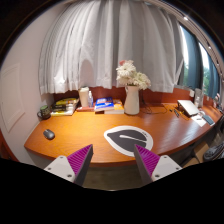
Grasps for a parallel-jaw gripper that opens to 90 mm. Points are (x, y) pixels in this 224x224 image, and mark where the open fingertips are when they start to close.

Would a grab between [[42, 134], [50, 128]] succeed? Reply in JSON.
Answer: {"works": false, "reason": "slips"}

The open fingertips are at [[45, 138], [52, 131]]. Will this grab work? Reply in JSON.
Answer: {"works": true}

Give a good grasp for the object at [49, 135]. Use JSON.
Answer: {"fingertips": [[44, 138], [54, 132]]}

